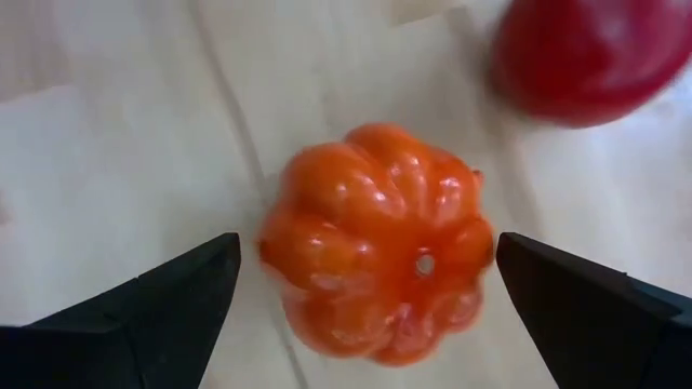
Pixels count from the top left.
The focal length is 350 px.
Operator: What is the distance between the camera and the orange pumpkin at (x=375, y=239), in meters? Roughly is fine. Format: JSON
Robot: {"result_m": 0.10}
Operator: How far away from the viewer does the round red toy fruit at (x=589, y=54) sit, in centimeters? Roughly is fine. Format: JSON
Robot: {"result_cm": 12}
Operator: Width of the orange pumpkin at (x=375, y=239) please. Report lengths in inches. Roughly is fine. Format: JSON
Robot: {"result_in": 3}
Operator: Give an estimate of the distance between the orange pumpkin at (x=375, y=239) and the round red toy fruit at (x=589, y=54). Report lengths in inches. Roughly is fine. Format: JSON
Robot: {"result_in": 4}
